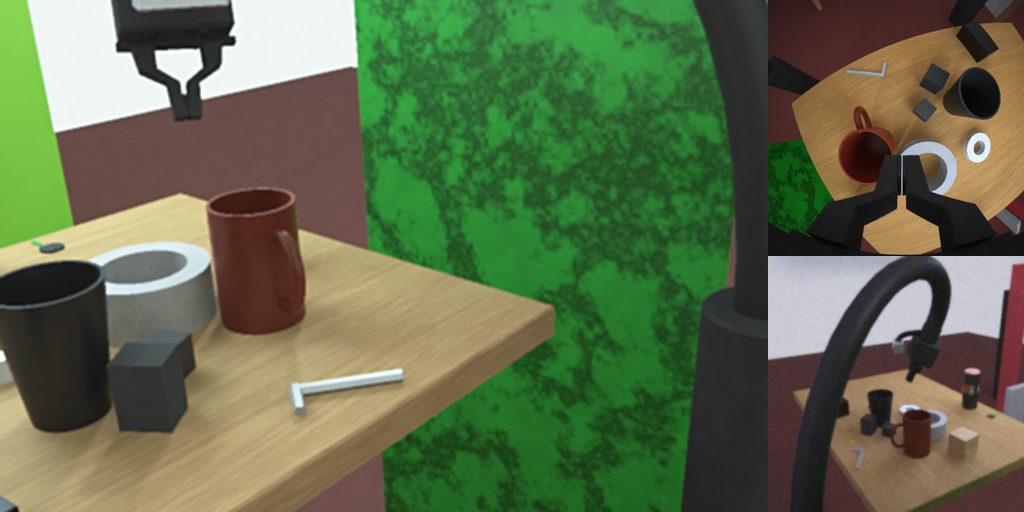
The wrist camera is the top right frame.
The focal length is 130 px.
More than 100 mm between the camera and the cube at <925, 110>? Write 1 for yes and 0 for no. 1
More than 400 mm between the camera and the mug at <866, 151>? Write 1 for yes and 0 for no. 0
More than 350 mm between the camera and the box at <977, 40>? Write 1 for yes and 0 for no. 0
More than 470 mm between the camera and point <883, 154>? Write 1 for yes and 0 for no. 0
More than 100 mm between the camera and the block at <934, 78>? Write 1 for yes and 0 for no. 1
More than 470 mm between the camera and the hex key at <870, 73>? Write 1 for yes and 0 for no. 0
